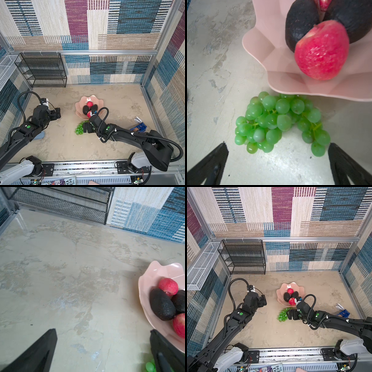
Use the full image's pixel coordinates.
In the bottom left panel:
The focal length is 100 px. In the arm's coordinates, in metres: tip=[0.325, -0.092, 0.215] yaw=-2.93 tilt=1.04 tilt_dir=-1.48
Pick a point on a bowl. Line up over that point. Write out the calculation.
Bowl: pixel (144, 283)
Going straight down, the gripper lands at: (86, 343)
Gap right in the image ~ 0.169 m
Gap up in the image ~ 0.149 m
Image right, in the arm's axes = (cos(yaw), sin(yaw)) = (cos(-2.93), sin(-2.93)) = (-0.978, -0.210)
Image up, in the arm's axes = (-sin(yaw), cos(yaw)) = (0.210, -0.978)
Move = gap right * image right + gap up * image up = 0.169 * (-0.978, -0.210) + 0.149 * (0.210, -0.978) = (-0.134, -0.181) m
New position = tip + move = (0.325, -0.092) + (-0.134, -0.181) = (0.191, -0.273) m
Length of the move = sqrt((-0.134)**2 + (-0.181)**2) = 0.225 m
Lined up before moving (within 0.02 m)? 0.225 >= 0.02, so no
